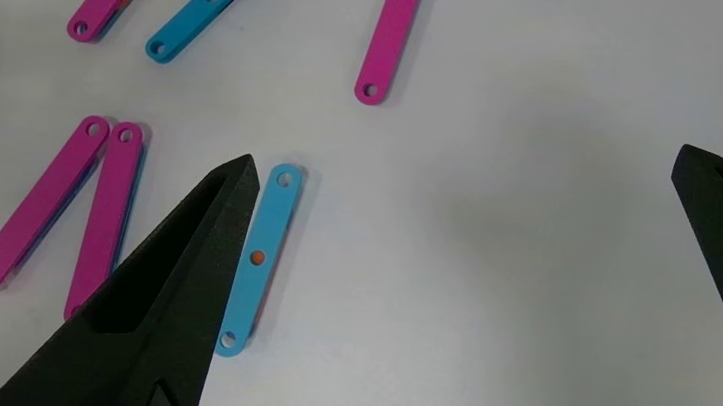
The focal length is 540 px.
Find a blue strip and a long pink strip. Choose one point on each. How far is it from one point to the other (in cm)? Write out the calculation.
Blue strip: at (263, 243), depth ≈ 32.8 cm
Long pink strip: at (111, 200), depth ≈ 33.6 cm
Difference across the image ≈ 10.1 cm
Depth difference = 33.6 − 32.8 = 0.8 cm
Total distance = √(difference across the image² + depth difference²) = √(10.1² + 0.8²) = 10.1 cm
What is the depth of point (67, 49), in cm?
37.0
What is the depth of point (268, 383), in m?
0.321
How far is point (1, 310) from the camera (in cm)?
33.5
